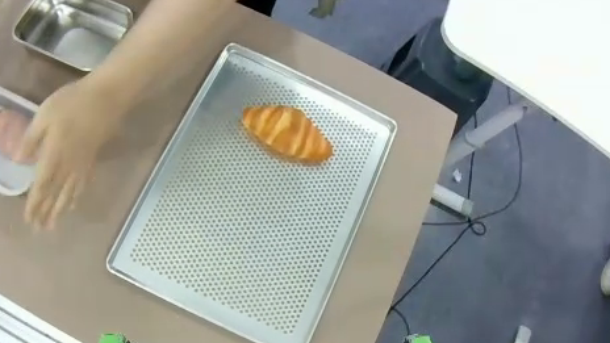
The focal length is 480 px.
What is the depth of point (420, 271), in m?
1.652
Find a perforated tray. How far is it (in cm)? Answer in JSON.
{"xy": [235, 234], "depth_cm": 68.5}
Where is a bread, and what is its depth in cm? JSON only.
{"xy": [3, 126], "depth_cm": 62.4}
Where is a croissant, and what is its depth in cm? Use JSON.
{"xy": [283, 129], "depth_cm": 67.6}
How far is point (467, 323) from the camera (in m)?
1.631
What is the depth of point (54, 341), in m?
0.743
